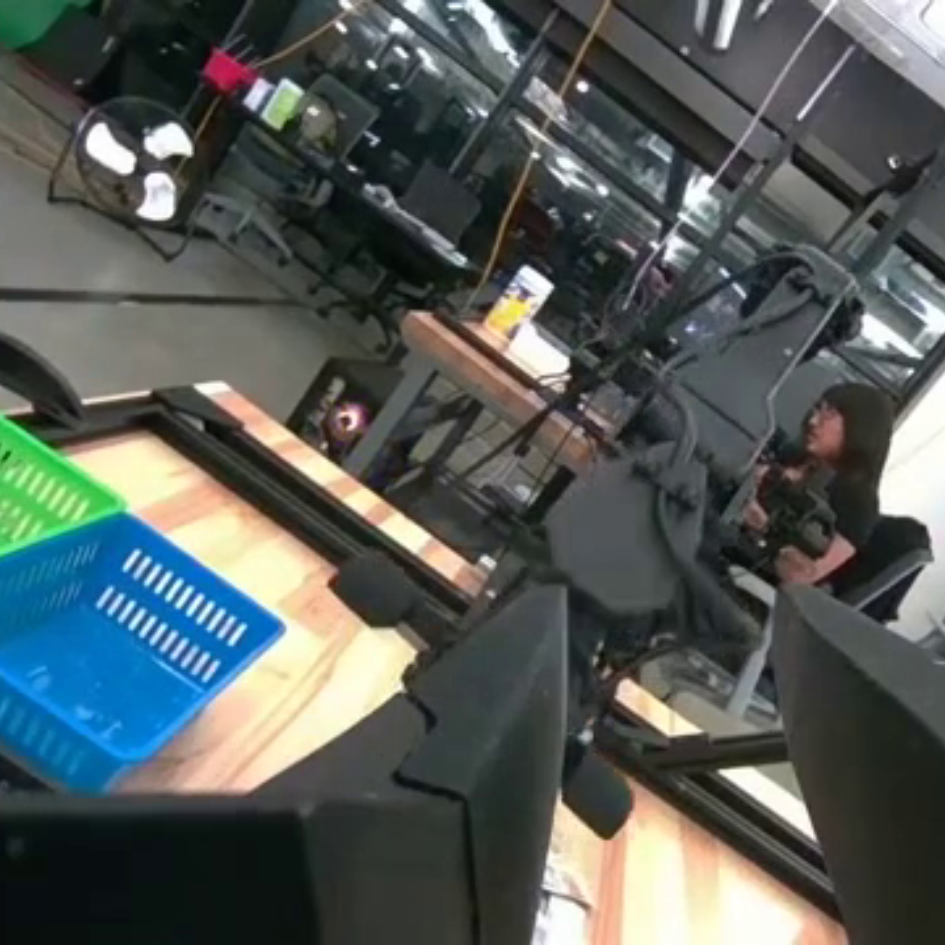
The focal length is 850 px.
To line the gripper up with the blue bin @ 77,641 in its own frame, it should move 28.4 centimetres to the left and 17.4 centimetres down.
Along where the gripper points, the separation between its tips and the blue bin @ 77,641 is 28.8 centimetres.
